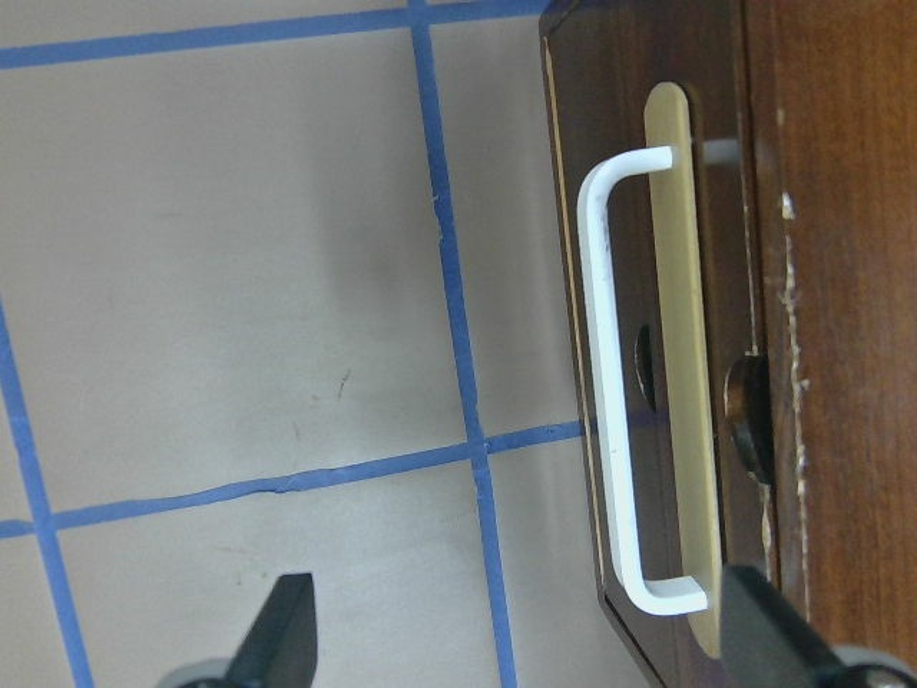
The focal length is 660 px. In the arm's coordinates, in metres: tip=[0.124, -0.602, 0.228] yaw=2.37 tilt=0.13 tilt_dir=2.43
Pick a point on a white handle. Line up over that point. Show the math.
White handle: at (674, 595)
Spot straight below the gripper: (434, 405)
Gap right in the image ≈ 0.073 m
Gap up in the image ≈ -0.043 m
Image right, in the arm's axes = (cos(yaw), sin(yaw)) = (cos(2.37), sin(2.37)) = (-0.717, 0.697)
Image up, in the arm's axes = (-sin(yaw), cos(yaw)) = (-0.697, -0.717)
Move = gap right × image right + gap up × image up = 0.073 × (-0.717, 0.697) + (-0.043) × (-0.697, -0.717) = (-0.022, 0.082) m
New position = tip + move = (0.124, -0.602) + (-0.022, 0.082) = (0.102, -0.520) m
Distance to move = √((-0.022)² + 0.082²) = 0.085 m
Lined up to begin with (within 0.02 m)? 0.085 ≥ 0.02, so no
